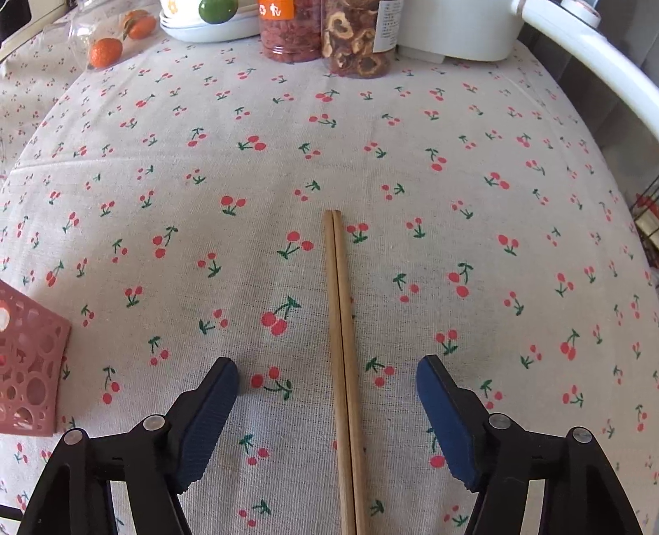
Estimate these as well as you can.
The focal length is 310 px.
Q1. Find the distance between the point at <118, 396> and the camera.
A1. 0.110 m.

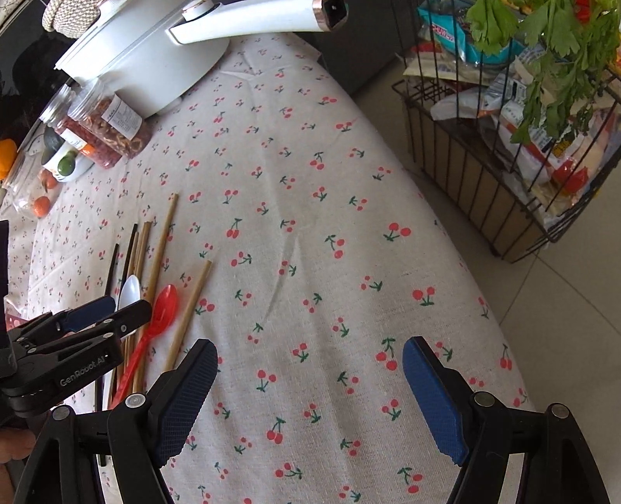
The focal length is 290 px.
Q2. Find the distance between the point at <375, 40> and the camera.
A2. 0.545 m.

